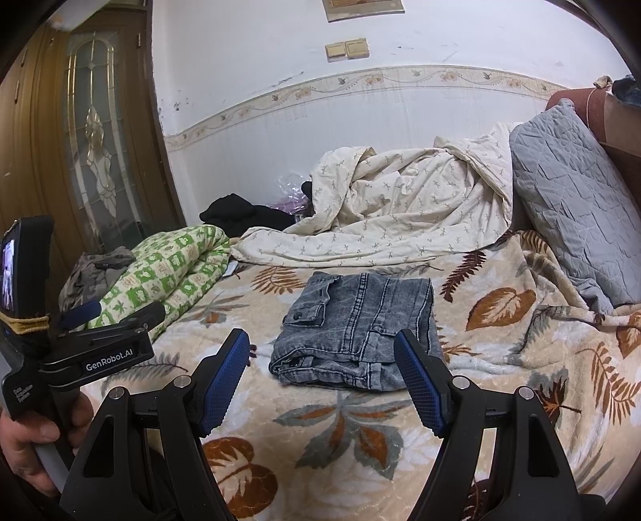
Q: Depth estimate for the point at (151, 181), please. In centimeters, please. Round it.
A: 103 cm
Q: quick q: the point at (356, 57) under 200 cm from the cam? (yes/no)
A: Yes
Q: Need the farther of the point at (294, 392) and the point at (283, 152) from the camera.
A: The point at (283, 152)
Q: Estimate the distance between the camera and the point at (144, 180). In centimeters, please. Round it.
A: 98 cm
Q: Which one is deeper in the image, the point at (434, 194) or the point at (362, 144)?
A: The point at (362, 144)
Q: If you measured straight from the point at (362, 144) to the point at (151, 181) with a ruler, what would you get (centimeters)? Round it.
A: 107 cm
